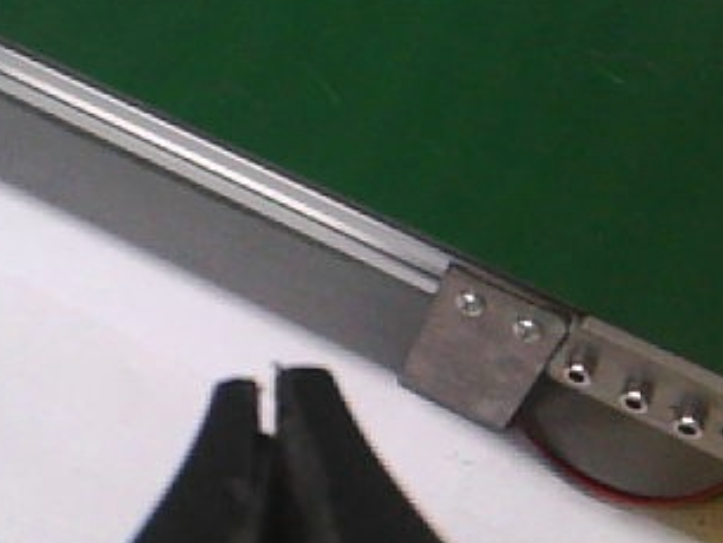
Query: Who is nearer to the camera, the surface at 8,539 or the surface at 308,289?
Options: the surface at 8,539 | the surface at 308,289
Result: the surface at 8,539
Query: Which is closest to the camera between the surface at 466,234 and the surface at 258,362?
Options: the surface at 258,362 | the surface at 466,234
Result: the surface at 466,234
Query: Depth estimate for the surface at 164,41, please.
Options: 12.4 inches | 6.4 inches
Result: 12.4 inches
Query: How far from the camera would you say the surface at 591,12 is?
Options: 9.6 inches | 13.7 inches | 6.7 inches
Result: 13.7 inches
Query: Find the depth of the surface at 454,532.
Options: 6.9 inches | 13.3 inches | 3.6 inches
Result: 13.3 inches
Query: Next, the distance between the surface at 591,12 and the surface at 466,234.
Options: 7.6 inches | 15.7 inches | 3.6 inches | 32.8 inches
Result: 3.6 inches
